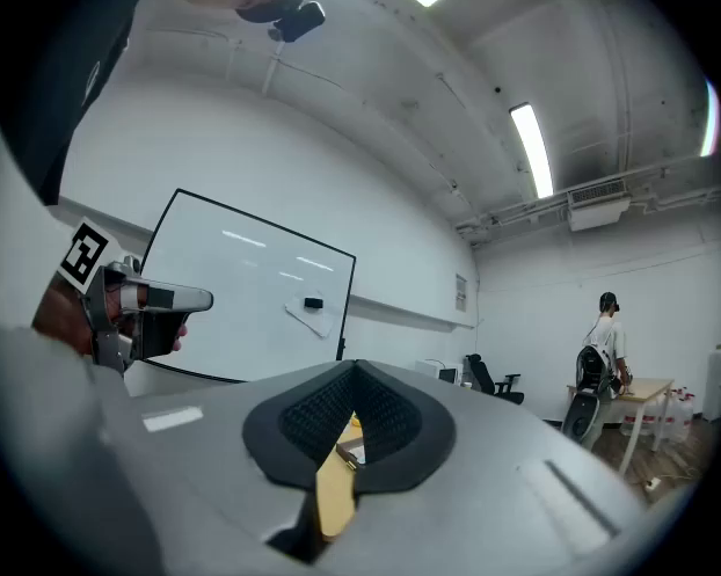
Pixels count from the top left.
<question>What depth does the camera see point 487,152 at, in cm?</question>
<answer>Somewhere near 152.4 cm.</answer>
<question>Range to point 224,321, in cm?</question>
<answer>Around 74.5 cm.</answer>
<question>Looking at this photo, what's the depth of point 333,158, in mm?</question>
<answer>Its depth is about 1455 mm.</answer>
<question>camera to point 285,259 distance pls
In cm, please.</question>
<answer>It's roughly 96.3 cm from the lens.</answer>
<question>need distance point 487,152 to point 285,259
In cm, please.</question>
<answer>About 254.7 cm, straight-line.</answer>
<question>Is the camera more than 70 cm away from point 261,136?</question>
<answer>Yep.</answer>
